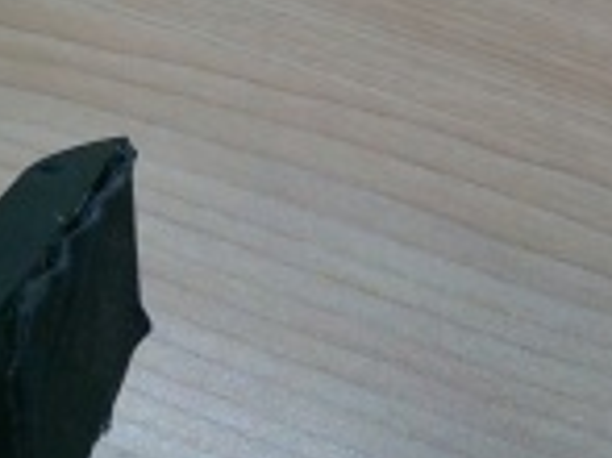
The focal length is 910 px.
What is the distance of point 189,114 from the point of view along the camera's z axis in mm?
184

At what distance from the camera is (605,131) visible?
17.7cm

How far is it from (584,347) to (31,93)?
0.12m

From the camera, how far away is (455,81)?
18.5 cm

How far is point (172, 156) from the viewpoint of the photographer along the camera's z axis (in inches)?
7.05

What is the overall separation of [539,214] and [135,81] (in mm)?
86

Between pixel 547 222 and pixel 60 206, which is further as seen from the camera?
pixel 547 222

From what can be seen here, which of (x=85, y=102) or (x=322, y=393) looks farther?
(x=85, y=102)

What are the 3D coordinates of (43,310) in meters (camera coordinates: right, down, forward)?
(-0.021, 0.006, 0.075)

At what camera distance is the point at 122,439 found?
0.15 m

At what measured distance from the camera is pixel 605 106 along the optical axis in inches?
7.10

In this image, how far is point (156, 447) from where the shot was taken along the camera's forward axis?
5.94 inches

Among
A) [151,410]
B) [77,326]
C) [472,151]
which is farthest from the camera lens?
[472,151]

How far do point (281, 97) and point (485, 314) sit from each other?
2.40 inches

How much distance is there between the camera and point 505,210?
0.556 ft

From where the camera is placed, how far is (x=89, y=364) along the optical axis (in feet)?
0.29

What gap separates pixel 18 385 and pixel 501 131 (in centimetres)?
12.7

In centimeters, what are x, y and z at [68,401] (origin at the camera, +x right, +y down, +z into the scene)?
(-2.1, 1.5, 8.2)

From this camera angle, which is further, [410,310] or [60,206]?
[410,310]

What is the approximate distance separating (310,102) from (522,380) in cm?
7.0

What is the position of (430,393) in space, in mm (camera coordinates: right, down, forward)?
(21, 27, 154)

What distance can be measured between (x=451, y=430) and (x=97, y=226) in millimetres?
83

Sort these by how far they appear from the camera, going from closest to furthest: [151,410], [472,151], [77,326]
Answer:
[77,326] → [151,410] → [472,151]
